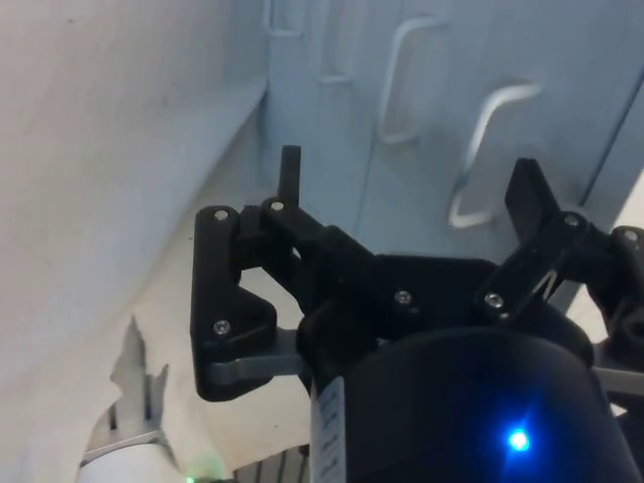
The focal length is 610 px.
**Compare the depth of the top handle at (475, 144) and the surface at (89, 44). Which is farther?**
The surface at (89, 44)

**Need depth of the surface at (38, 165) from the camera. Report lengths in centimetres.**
Around 47.8 centimetres

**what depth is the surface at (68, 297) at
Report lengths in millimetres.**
Around 565 millimetres

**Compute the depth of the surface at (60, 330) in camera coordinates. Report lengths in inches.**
Around 22.9 inches

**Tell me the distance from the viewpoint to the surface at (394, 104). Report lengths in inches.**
Around 13.5 inches

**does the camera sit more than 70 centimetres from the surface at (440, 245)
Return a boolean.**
False

